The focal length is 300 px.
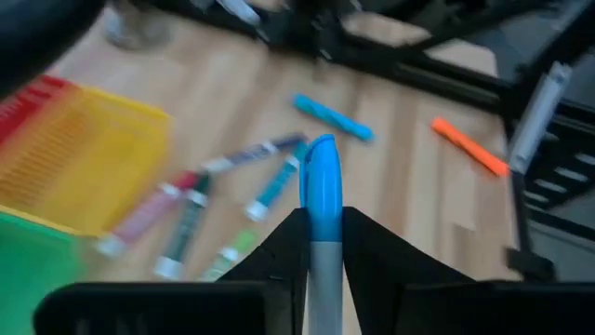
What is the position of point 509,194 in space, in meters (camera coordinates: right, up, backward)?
(0.286, -0.034, -0.407)

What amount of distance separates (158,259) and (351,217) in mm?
271

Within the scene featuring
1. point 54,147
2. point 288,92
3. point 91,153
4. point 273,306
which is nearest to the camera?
point 273,306

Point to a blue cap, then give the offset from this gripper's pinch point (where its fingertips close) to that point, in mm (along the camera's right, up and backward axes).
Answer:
[321,182], offset (-3, 15, 8)

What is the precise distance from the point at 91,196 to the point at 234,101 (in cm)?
21.3

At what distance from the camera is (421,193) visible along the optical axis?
0.389 meters

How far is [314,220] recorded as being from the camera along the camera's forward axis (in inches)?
3.89

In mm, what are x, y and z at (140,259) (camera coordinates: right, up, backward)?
(-159, -89, -301)

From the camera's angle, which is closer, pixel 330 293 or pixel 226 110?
pixel 330 293

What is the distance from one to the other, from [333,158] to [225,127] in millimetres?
324

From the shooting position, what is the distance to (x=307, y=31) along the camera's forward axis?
0.479 meters

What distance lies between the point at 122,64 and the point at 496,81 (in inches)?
23.51

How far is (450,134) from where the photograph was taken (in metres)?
0.440

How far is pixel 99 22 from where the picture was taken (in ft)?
1.595

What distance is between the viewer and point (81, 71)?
16.73 inches

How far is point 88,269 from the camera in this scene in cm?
28.9

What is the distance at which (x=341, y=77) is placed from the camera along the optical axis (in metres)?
0.490

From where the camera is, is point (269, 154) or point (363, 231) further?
point (269, 154)
